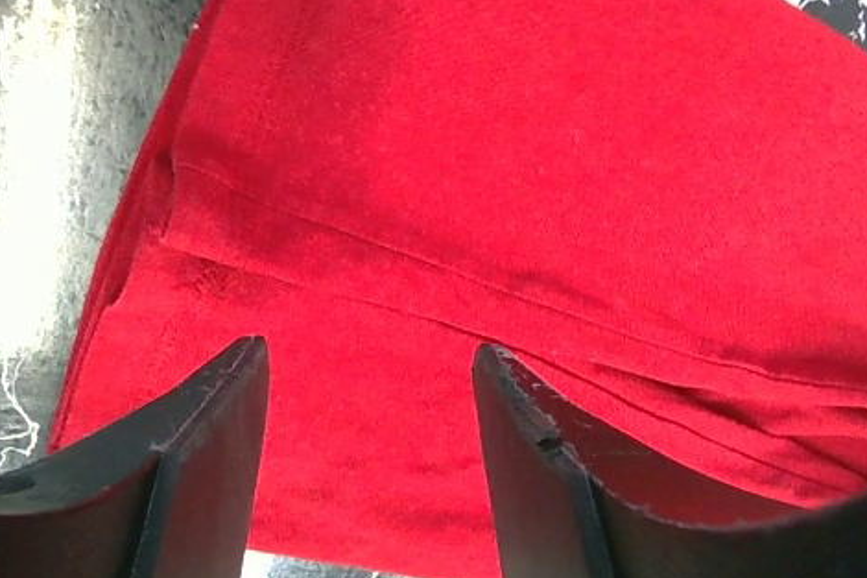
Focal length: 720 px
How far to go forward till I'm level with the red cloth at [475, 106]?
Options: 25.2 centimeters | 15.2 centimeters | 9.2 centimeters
9.2 centimeters
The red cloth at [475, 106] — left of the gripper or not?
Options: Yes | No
No
